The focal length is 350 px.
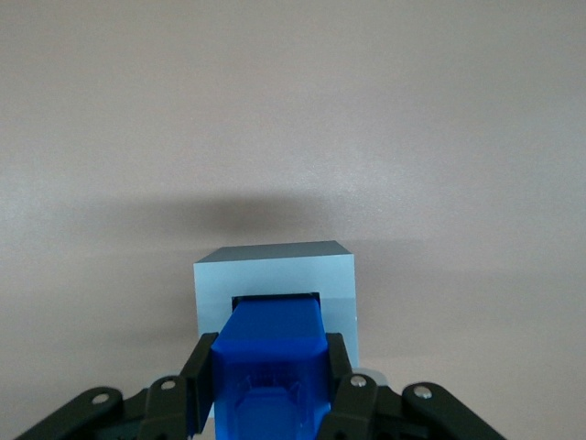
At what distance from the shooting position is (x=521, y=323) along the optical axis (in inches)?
11.00

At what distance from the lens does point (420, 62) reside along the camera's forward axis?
0.892ft

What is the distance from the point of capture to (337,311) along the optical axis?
0.194 m

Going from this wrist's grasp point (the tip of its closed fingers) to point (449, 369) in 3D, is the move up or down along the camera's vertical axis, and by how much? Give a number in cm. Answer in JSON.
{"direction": "down", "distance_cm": 6.6}

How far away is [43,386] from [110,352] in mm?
59

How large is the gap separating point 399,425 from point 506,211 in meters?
0.237

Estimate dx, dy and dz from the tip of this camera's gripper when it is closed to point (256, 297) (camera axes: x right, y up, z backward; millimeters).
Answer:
(-12, 11, -39)

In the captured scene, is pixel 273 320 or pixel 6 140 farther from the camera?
pixel 6 140

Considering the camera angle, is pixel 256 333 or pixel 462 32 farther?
pixel 462 32

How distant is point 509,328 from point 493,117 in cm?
16.8

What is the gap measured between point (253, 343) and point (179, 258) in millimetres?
159

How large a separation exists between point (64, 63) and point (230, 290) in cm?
22.7

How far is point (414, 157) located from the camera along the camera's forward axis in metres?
0.274

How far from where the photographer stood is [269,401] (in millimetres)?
124

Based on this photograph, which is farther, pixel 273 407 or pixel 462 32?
pixel 462 32

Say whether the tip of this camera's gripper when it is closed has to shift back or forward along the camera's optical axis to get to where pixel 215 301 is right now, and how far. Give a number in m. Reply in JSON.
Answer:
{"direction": "forward", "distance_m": 0.038}

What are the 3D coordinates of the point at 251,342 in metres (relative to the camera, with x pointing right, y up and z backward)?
(-0.018, -0.047, -0.136)

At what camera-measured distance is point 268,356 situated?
0.133 m

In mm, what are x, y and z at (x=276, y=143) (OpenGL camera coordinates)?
(-16, 60, -273)

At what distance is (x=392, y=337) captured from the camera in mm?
279

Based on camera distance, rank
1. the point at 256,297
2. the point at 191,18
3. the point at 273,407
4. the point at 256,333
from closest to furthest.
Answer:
1. the point at 273,407
2. the point at 256,333
3. the point at 256,297
4. the point at 191,18

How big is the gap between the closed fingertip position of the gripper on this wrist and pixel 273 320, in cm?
1.0

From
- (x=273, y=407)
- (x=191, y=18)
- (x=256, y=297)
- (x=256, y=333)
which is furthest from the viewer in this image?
(x=191, y=18)

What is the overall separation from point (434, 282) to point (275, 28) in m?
0.233

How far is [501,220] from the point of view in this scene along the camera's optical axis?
0.277 m

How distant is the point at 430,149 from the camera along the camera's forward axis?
0.274 meters

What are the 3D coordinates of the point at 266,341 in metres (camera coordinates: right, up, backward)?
(-0.012, -0.047, -0.137)
